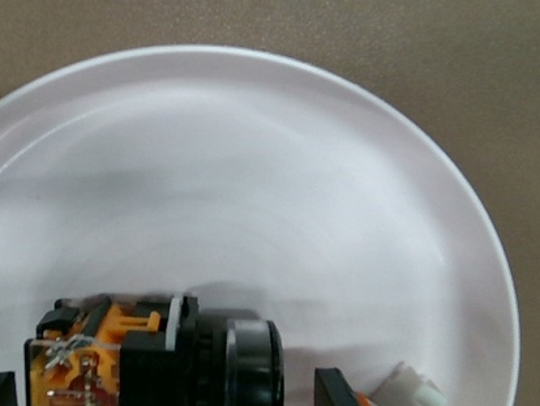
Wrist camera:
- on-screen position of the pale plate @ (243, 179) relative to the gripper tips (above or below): Above
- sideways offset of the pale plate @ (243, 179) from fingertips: Right by 2.4 cm
